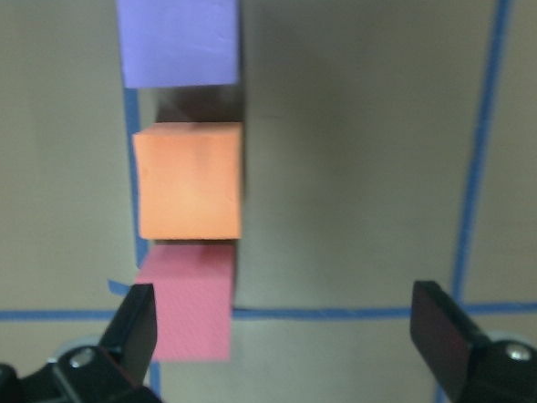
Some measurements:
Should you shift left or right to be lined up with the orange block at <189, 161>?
Left.
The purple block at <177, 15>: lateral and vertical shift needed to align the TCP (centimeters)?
5.3 cm left; 11.3 cm up.
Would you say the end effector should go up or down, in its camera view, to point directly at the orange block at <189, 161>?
Up.
